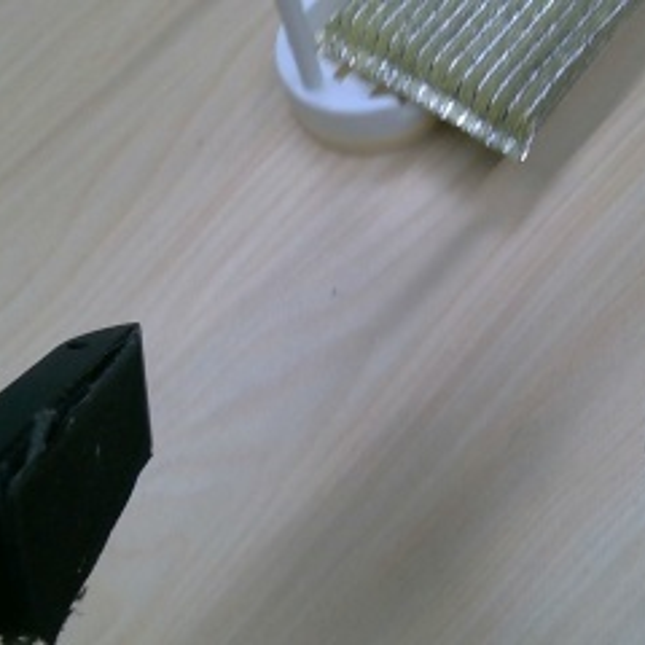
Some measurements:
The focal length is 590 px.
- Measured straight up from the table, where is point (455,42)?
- 3.1 centimeters
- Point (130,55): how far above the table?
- 0.0 centimeters
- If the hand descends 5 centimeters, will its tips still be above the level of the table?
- yes
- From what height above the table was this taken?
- 20.1 centimeters
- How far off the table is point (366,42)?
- 2.6 centimeters
